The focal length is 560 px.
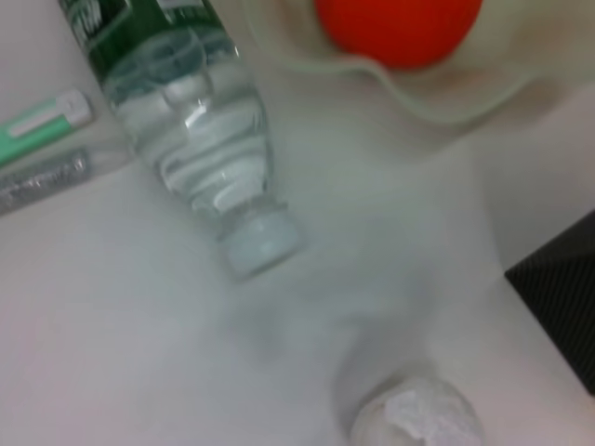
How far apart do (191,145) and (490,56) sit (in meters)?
0.17

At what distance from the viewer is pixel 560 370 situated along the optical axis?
0.881 feet

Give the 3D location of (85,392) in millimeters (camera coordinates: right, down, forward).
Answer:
(-94, 73, 246)

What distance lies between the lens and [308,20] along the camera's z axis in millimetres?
292

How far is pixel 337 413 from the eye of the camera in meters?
0.25

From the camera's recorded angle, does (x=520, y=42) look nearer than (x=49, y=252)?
No

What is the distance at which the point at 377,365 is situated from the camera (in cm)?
26.0

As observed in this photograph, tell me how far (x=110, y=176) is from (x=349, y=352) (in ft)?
0.45

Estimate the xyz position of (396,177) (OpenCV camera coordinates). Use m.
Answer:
(0.046, -0.024, 0.280)

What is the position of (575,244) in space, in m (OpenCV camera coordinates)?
(0.111, 0.008, 0.233)

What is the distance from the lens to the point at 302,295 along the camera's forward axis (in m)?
0.26

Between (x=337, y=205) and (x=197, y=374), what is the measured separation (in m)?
0.10

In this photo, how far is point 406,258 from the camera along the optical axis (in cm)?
27.2

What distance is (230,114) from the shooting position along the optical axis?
226 mm

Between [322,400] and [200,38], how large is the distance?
164mm

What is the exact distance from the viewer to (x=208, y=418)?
0.25 m

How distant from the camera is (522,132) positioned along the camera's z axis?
0.958 ft

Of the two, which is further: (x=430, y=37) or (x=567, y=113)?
(x=567, y=113)

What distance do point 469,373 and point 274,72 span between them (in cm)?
17.4

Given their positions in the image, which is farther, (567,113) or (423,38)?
(567,113)

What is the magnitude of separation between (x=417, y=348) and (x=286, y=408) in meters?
0.07
